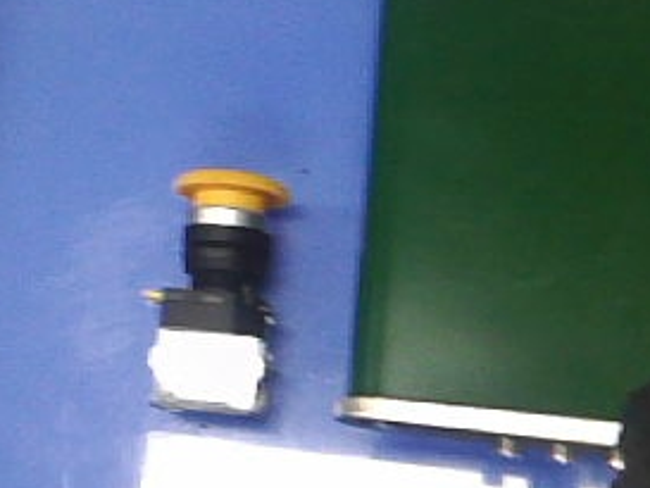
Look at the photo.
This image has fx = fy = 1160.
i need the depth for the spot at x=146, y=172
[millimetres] 413
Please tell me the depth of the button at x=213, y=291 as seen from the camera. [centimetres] 36.6
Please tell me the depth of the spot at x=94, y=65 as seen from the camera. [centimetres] 42.8
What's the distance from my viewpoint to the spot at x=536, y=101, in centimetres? 33.3
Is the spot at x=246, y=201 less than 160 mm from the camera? No
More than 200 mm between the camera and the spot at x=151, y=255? Yes
